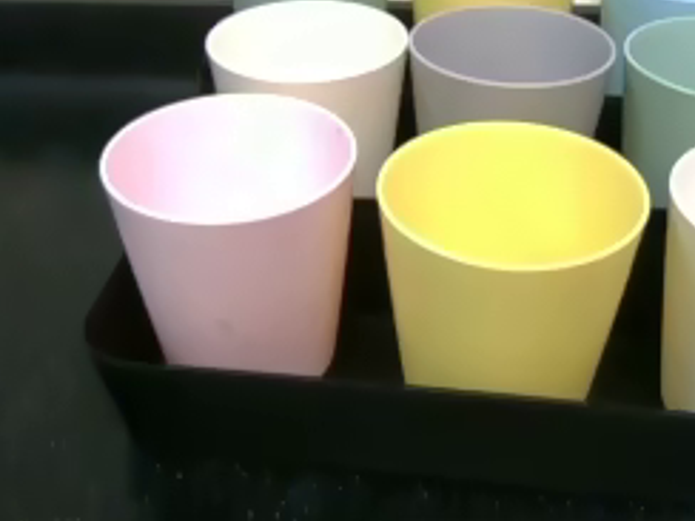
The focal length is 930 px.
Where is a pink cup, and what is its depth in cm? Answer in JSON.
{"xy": [232, 163], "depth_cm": 34.1}
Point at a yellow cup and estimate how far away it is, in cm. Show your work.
Position in the image: (516, 203)
Endpoints: (494, 392), (520, 122)
Size in the image = √((520 − 494)² + (392 − 122)²) = 271 px
Actual size ≈ 9.2 cm
Depth = focal length × actual size ÷ size in the image = 930 × 9.2 ÷ 271 = 31.6 cm
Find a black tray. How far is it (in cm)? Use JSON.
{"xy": [346, 417], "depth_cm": 28.4}
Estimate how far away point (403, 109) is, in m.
0.414
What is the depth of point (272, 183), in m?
0.344
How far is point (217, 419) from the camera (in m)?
0.288
